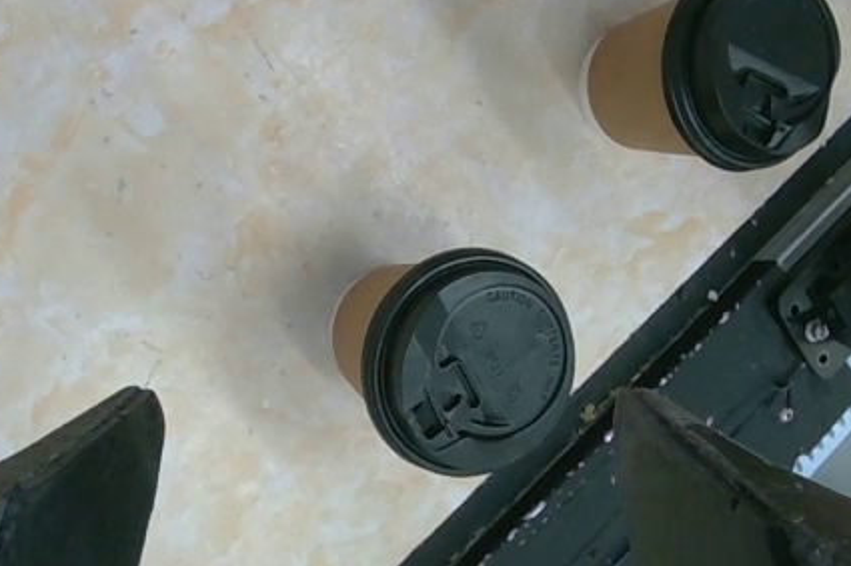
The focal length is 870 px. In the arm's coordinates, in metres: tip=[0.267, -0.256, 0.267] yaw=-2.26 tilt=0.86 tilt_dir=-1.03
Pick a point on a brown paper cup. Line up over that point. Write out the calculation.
Brown paper cup: at (343, 335)
Going straight down, the gripper lands at: (178, 302)
Gap right in the picture ≈ 0.070 m
Gap up in the picture ≈ -0.015 m
Picture right, in the arm's axes = (cos(yaw), sin(yaw)) = (cos(-2.26), sin(-2.26)) = (-0.636, -0.772)
Picture up, in the arm's axes = (-sin(yaw), cos(yaw)) = (0.772, -0.636)
Move = gap right × picture right + gap up × picture up = 0.070 × (-0.636, -0.772) + (-0.015) × (0.772, -0.636) = (-0.056, -0.045) m
New position = tip + move = (0.267, -0.256) + (-0.056, -0.045) = (0.211, -0.301) m
Distance to move = √((-0.056)² + (-0.045)²) = 0.072 m
Lined up to begin with (within 0.02 m)? 0.072 ≥ 0.02, so no
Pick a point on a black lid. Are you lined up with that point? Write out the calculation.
Black lid: at (467, 341)
Going straight down, the gripper lands at: (178, 302)
Gap right in the picture ≈ 0.095 m
Gap up in the picture ≈ -0.010 m
Picture right, in the arm's axes = (cos(yaw), sin(yaw)) = (cos(-2.26), sin(-2.26)) = (-0.636, -0.772)
Picture up, in the arm's axes = (-sin(yaw), cos(yaw)) = (0.772, -0.636)
Move = gap right × picture right + gap up × picture up = 0.095 × (-0.636, -0.772) + (-0.010) × (0.772, -0.636) = (-0.068, -0.067) m
New position = tip + move = (0.267, -0.256) + (-0.068, -0.067) = (0.199, -0.323) m
Distance to move = √((-0.068)² + (-0.067)²) = 0.095 m
Lined up (within 0.02 m)? 0.095 ≥ 0.02, so no
